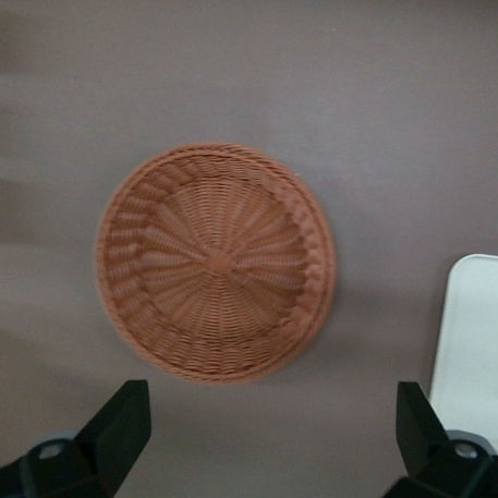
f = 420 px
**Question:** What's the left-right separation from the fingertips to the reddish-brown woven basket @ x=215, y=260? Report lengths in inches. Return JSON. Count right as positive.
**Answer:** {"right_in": -4.2}

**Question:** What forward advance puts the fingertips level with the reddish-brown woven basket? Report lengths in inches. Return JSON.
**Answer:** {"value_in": 15.1}

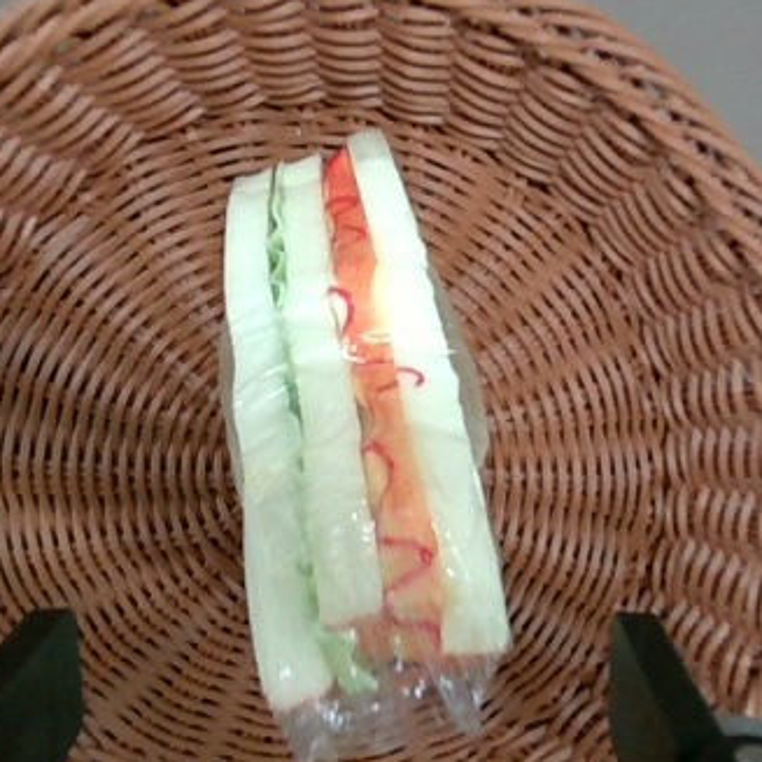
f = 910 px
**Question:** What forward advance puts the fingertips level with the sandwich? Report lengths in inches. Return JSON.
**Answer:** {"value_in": 0.8}

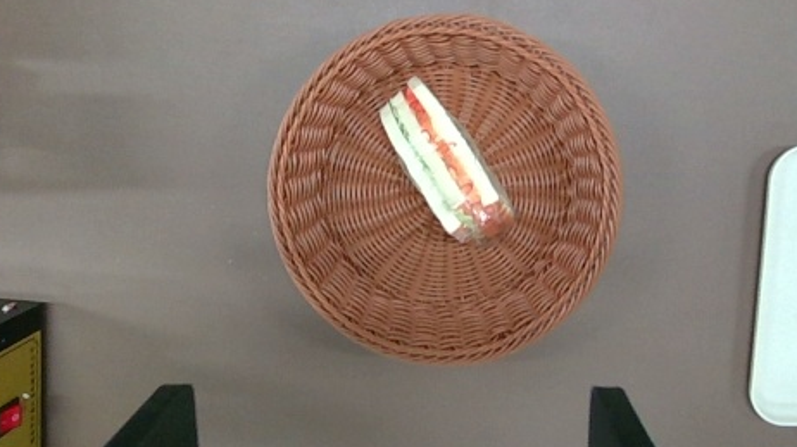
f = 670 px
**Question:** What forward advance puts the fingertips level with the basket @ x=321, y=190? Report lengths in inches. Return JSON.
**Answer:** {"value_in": 17.1}

